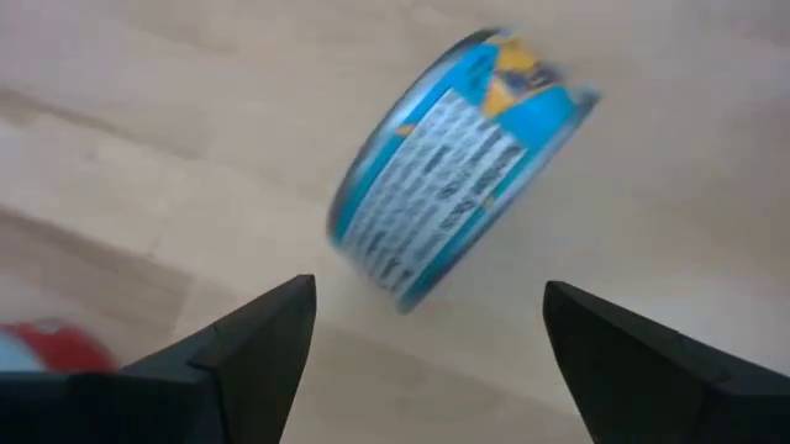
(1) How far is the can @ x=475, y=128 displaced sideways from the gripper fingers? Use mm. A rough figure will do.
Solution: 7 millimetres right.
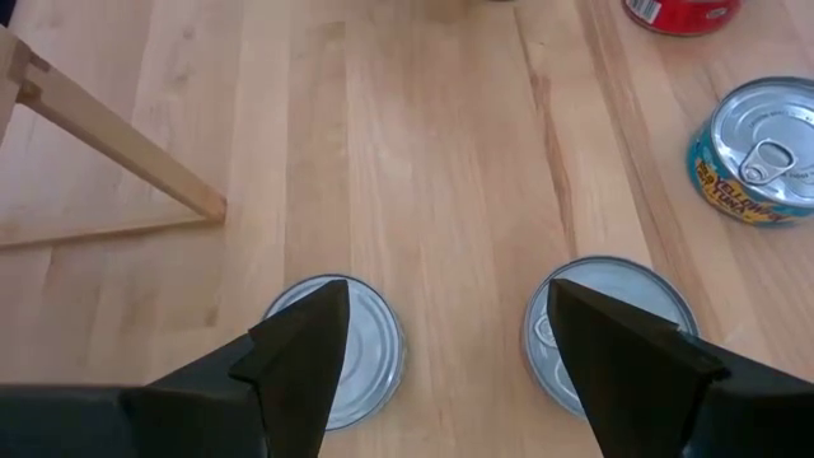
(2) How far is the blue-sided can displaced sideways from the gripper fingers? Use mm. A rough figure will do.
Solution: 184 millimetres right.
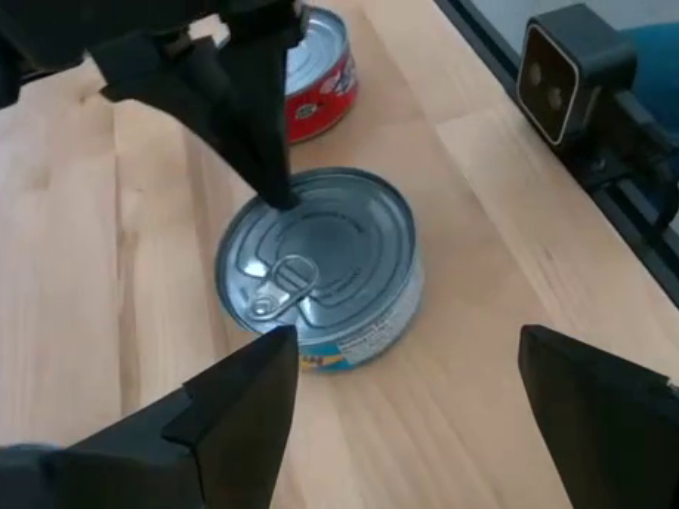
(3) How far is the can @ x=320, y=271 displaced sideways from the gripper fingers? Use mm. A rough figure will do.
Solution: 28 millimetres left.
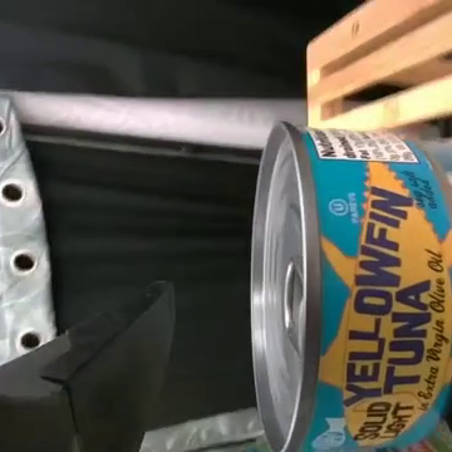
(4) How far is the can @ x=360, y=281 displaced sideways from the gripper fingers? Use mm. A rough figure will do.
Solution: 11 millimetres right.
